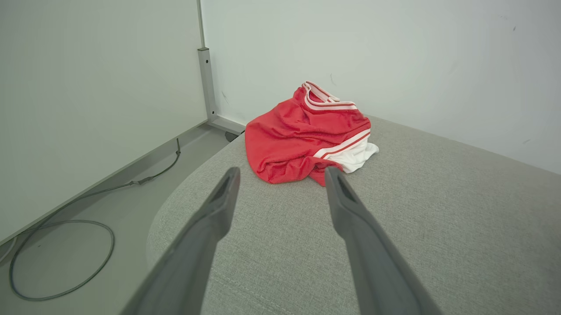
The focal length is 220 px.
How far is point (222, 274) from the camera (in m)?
0.236
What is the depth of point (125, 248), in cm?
56.8
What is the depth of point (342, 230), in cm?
8.3
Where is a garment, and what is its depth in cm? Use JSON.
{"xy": [302, 135], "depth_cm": 34.6}
